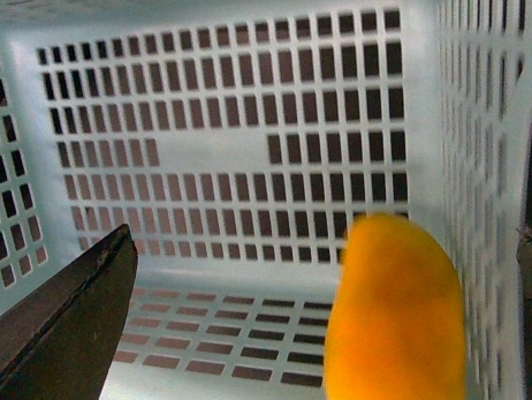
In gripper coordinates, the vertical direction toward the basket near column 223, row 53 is down.
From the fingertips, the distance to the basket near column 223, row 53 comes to 22.5 cm.
